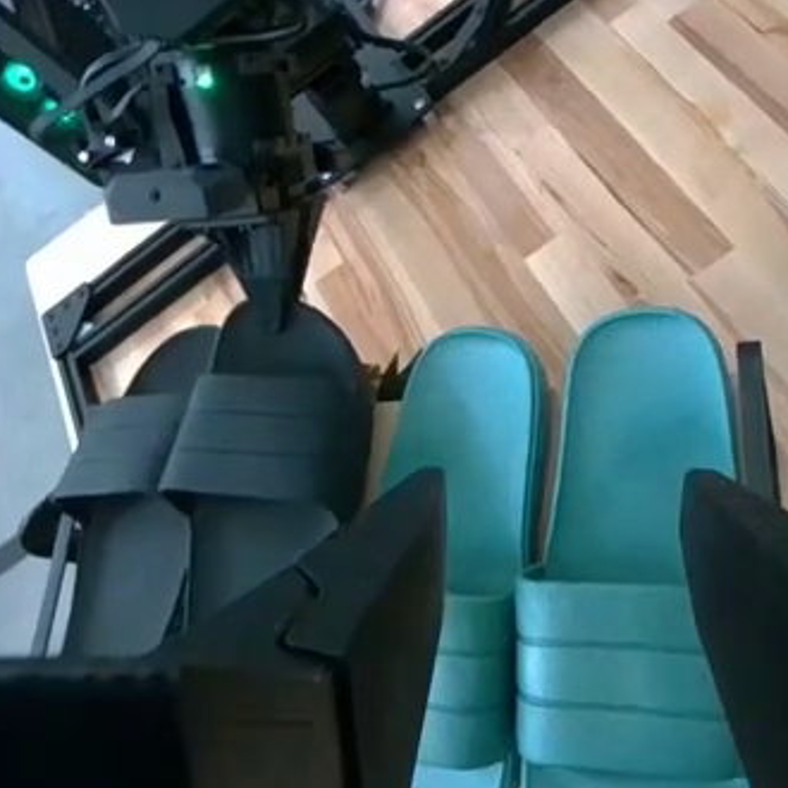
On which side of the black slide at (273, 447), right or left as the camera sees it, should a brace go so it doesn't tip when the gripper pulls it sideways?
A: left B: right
B
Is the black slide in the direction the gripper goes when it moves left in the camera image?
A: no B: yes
B
